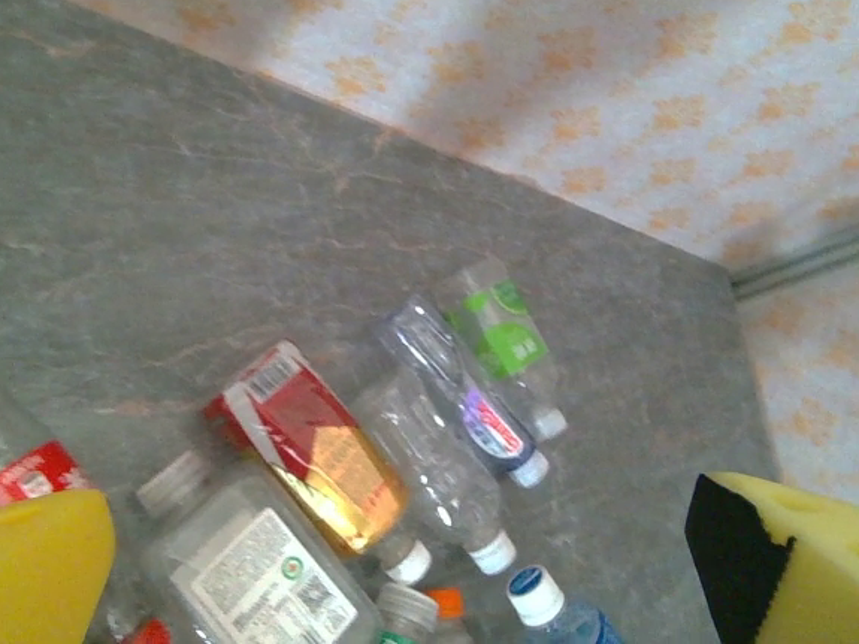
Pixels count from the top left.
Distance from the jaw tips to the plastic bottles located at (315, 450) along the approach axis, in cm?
Around 21.4 centimeters forward.
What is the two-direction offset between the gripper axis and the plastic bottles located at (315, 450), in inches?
It's 2.0 inches to the left and 7.0 inches down.
